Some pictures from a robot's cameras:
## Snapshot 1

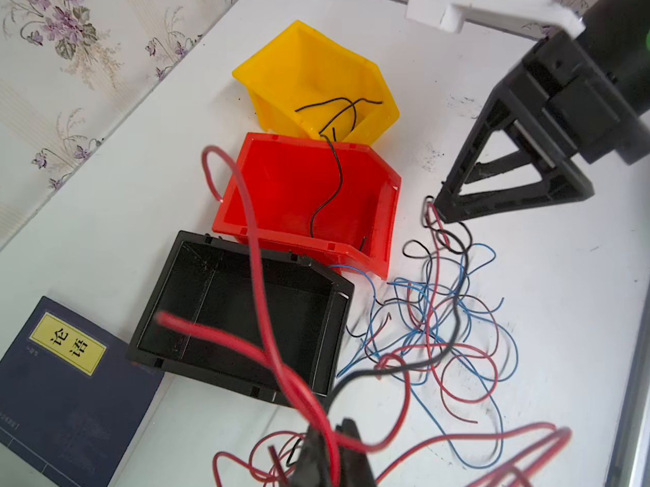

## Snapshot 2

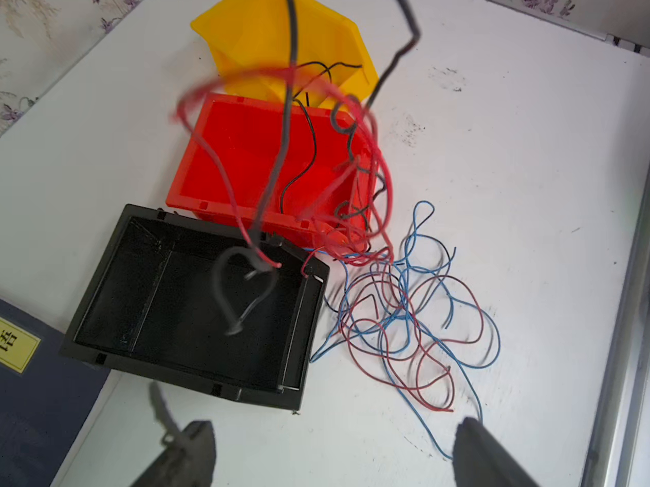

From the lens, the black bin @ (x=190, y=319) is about 34.0 centimetres away.
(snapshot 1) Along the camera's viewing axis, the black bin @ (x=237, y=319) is 38.5 centimetres out.
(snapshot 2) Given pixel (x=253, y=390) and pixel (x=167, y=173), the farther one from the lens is pixel (x=167, y=173).
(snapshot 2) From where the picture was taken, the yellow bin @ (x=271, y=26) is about 43.0 centimetres away.
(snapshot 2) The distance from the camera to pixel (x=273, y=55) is 45.5 centimetres.
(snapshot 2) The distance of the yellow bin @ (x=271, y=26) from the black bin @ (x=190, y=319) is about 34.0 centimetres.
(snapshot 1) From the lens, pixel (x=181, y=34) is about 58.4 centimetres away.
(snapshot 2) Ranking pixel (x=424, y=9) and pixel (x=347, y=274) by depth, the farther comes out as pixel (x=424, y=9).
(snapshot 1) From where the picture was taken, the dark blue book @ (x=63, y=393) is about 36.6 centimetres away.
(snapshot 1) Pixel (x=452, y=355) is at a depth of 34.8 centimetres.
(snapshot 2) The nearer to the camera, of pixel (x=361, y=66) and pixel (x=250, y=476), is pixel (x=250, y=476).
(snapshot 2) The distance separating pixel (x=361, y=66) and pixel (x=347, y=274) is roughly 22.4 centimetres.
